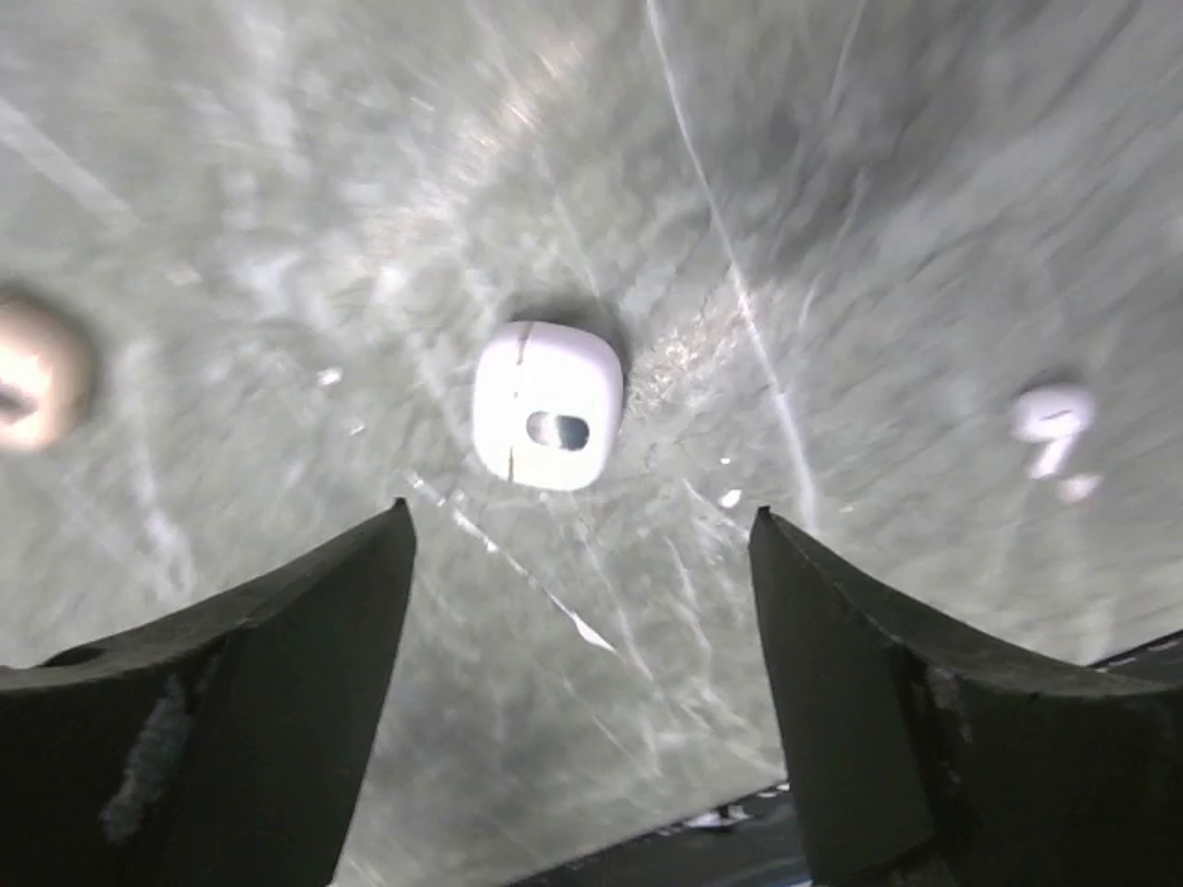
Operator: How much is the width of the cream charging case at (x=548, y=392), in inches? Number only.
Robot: 1.7
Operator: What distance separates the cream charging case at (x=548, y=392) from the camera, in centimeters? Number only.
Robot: 21.0
